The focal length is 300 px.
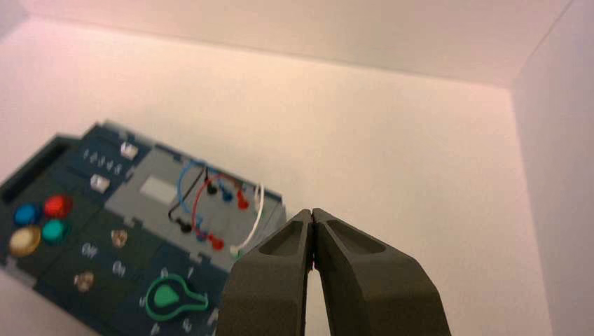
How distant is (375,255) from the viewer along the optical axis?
0.278 ft

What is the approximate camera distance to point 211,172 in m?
0.39

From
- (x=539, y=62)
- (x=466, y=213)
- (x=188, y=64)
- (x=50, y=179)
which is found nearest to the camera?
(x=50, y=179)

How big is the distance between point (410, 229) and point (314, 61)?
0.39 metres

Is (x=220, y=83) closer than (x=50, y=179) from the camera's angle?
No

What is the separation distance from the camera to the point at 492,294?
0.39 meters

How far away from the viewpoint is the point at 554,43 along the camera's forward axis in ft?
1.55

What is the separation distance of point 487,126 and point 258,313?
0.59 meters

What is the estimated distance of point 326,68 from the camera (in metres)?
0.61

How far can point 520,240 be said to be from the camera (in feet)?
1.39

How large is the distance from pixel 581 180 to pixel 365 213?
0.27 metres

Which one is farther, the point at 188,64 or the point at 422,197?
the point at 188,64

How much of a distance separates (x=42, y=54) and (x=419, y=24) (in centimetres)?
78.3

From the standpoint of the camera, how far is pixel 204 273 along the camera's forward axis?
32.7cm

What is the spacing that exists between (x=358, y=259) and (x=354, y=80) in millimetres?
561

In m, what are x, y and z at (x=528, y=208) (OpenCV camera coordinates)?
(0.360, 0.059, 0.450)

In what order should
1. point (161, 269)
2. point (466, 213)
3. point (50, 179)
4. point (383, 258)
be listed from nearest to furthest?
point (383, 258), point (161, 269), point (50, 179), point (466, 213)

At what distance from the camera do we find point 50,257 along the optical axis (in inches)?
13.37

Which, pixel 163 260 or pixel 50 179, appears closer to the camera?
pixel 163 260

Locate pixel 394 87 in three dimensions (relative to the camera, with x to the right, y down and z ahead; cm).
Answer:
(19.9, -16.2, 58.3)

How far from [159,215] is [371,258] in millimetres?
336

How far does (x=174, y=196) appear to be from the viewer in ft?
1.24

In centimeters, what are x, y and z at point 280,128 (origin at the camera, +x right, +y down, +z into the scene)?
(-2.2, -7.4, 53.6)
